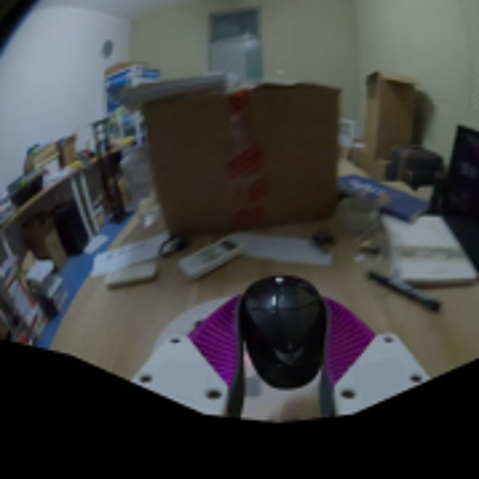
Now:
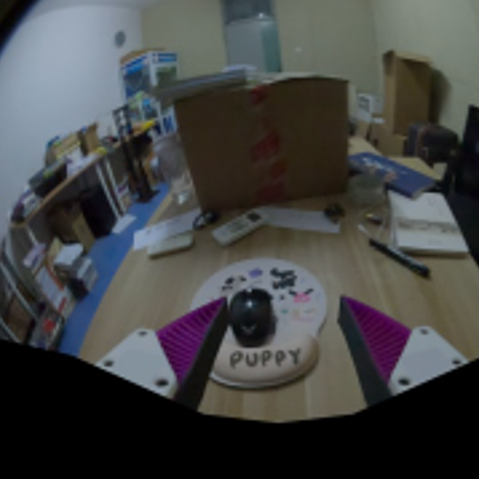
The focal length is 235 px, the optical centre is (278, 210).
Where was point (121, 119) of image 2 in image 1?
[100, 133]
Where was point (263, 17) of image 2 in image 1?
[249, 37]
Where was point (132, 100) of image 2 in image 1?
[112, 114]
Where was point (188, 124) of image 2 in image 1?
[157, 132]
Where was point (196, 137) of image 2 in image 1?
[165, 148]
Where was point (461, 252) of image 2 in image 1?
[470, 279]
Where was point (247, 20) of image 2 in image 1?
[233, 39]
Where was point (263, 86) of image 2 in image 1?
[245, 91]
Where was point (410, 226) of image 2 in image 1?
[413, 254]
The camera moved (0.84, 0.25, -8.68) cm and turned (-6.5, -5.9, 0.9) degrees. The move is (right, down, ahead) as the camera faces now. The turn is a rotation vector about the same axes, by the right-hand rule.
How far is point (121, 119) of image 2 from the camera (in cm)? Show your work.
Same point in image 1: (100, 133)
Lens distortion: too large to triangulate
Estimated depth: about 202.9 cm
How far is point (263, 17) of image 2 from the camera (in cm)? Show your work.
Same point in image 1: (249, 37)
Lens distortion: too large to triangulate
Estimated depth: about 266.4 cm
